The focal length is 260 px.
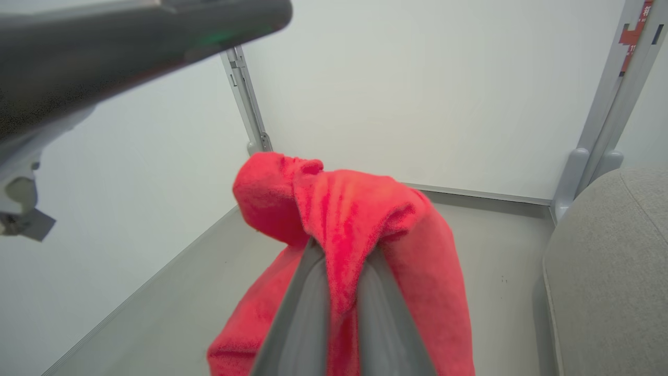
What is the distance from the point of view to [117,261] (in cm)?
57.4

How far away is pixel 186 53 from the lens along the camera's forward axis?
2.66 inches

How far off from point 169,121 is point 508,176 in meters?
0.899

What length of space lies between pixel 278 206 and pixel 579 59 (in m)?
0.722

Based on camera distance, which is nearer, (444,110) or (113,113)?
(113,113)

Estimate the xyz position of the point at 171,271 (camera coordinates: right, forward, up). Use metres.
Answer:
(-0.489, 0.763, -0.257)

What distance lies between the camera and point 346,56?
2.311 ft

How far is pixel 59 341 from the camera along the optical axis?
497 millimetres

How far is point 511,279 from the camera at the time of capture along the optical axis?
0.586 meters

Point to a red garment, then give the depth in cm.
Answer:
[345,209], 8.4 cm

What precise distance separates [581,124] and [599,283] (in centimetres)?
44.5

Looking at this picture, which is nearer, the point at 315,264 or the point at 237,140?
the point at 315,264

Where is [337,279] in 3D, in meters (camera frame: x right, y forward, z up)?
(0.001, 0.071, -0.026)

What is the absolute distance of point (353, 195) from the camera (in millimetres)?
88

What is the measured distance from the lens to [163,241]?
663mm

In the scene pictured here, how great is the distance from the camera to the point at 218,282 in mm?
704

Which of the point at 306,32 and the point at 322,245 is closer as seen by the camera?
the point at 322,245

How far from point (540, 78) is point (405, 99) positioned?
301 mm
